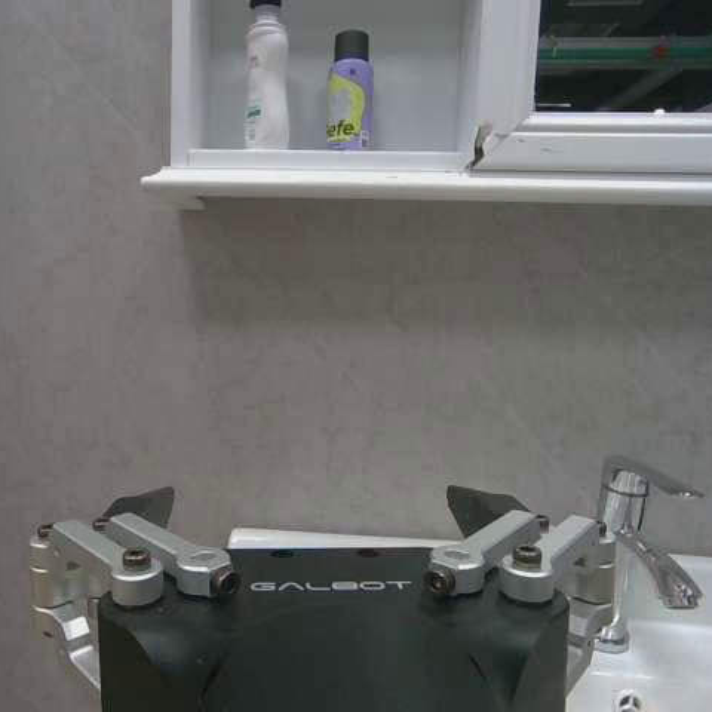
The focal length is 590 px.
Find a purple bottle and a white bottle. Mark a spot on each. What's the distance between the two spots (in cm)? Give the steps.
Purple bottle: at (353, 73), depth: about 54.3 cm
White bottle: at (267, 37), depth: about 54.2 cm
Difference in the image plane: about 8.7 cm
Depth difference = 54.3 - 54.2 = 0.1 cm
Total distance = sqrt(difference in the image plane^2 + depth difference^2) = sqrt(8.7^2 + 0.1^2) = 8.7 cm
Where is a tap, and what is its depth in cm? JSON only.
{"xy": [629, 481], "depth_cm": 52.6}
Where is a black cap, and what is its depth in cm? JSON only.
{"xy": [353, 43], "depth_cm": 54.2}
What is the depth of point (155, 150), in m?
0.632
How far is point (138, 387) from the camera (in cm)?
66.4
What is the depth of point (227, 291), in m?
0.641
